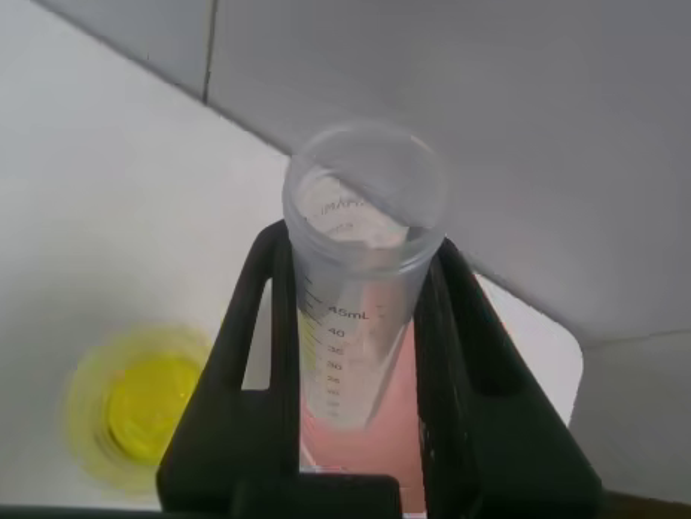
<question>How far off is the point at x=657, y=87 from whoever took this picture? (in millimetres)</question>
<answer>roughly 227 millimeters</answer>
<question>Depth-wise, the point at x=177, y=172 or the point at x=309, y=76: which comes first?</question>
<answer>the point at x=309, y=76</answer>
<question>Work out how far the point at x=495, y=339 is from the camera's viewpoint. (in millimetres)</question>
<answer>roughly 89 millimeters</answer>
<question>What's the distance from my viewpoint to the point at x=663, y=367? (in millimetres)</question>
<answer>roughly 421 millimeters</answer>
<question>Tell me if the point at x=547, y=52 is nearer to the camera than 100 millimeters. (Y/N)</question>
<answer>N</answer>
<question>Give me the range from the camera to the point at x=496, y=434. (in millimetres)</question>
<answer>roughly 73 millimeters</answer>
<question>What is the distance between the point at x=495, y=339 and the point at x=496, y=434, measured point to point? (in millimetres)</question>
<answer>roughly 20 millimeters</answer>
